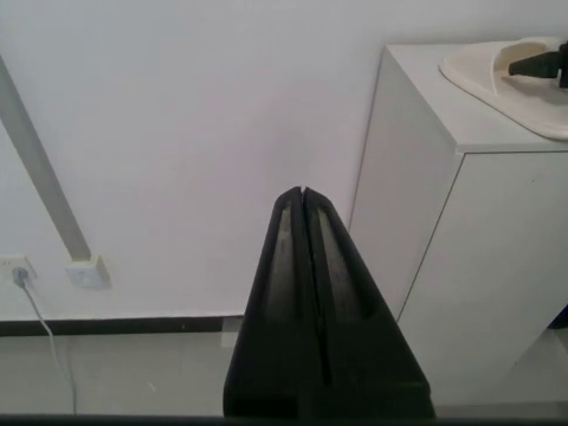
how much farther is the point at 206,180 compared to the point at 446,230
[cm] Round it.
=> 23 cm.
the point at 521,163 further from lens than the point at 304,52
Return a boolean.
=> False
Report the depth value at the cream slippers located at 539,101. [cm] Round it.
=> 32 cm.
For this image, determine the depth of the cabinet located at 450,237. [cm] Round it.
=> 36 cm.
